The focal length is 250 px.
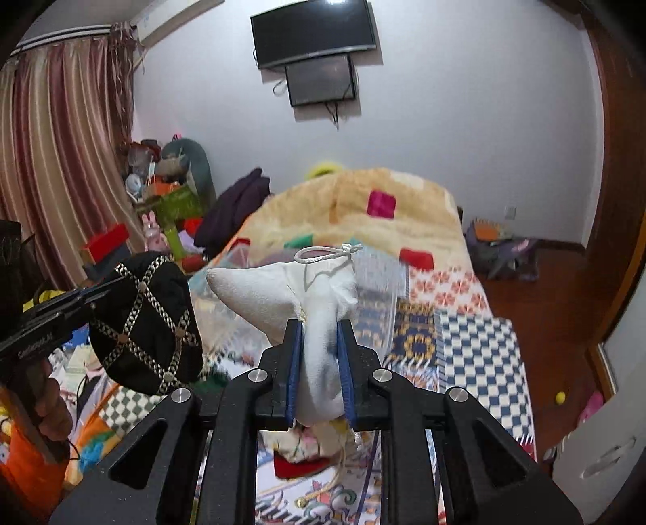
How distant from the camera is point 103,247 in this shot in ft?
2.975

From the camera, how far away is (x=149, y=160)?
1576mm

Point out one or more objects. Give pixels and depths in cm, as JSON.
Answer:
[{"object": "yellow blanket", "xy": [363, 202], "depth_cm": 74.3}, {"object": "white drawstring pouch", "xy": [282, 291], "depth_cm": 12.6}, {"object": "patterned bedspread", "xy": [477, 343], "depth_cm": 28.0}]

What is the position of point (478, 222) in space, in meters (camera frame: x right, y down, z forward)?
(1.022, -0.286, 1.313)

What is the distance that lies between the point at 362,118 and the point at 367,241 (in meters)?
1.087

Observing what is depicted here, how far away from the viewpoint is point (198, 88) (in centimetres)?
136.0

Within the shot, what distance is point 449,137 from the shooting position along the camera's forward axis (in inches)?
47.24

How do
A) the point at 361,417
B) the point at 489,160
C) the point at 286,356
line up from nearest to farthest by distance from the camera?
the point at 361,417
the point at 286,356
the point at 489,160

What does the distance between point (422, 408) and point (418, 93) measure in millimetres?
1591

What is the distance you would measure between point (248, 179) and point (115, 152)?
1.564m

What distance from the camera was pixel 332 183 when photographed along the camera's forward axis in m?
0.795

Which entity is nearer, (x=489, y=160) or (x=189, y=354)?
(x=189, y=354)

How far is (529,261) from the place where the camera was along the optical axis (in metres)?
1.065

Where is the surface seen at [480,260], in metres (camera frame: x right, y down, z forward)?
(0.937, -0.041, 1.197)

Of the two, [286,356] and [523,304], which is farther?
[523,304]

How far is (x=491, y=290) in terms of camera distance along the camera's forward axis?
44.01 inches

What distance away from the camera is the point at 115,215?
4.686 feet

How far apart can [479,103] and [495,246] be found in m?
0.868
